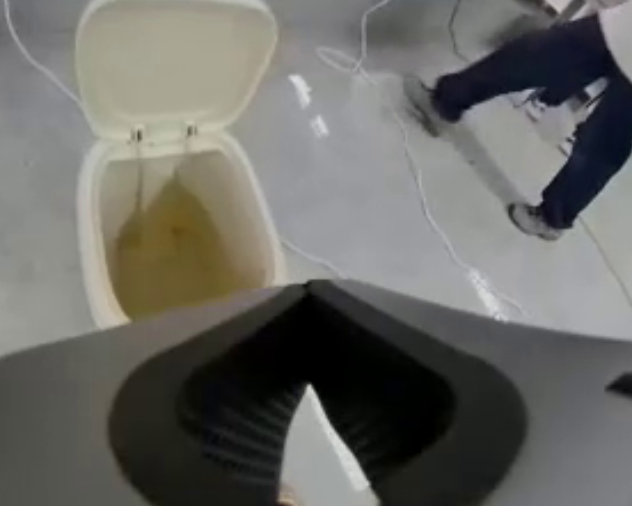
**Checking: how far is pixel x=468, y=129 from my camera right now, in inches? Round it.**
Estimated at 51 in.

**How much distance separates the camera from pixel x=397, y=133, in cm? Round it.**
Around 110 cm.

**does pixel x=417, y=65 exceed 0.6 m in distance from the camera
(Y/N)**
Y

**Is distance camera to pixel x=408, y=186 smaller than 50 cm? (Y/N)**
N

